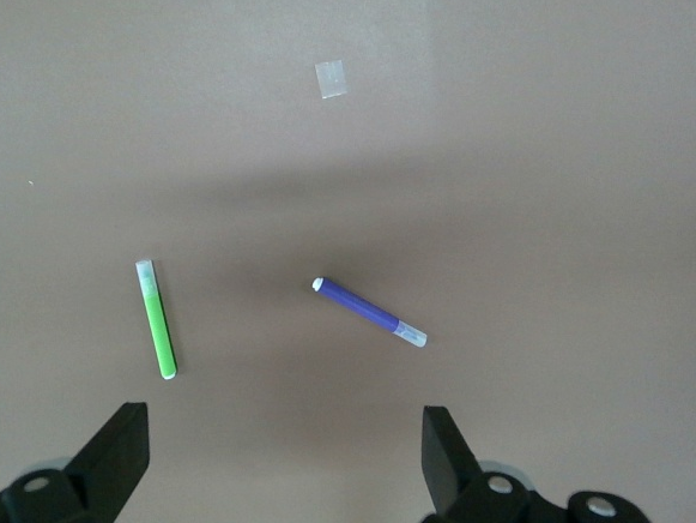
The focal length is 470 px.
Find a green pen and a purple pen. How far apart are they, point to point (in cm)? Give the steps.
Green pen: pixel (158, 320), depth ≈ 48.1 cm
Purple pen: pixel (369, 313), depth ≈ 47.5 cm
Offset in the image plane ≈ 21.8 cm
Depth offset = 48.1 − 47.5 = 0.6 cm
Total distance = √(offset in the image plane² + depth offset²) = √(21.8² + 0.6²) = 21.8 cm
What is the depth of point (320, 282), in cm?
46.8
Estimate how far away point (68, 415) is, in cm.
52.2
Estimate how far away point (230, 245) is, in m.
0.464
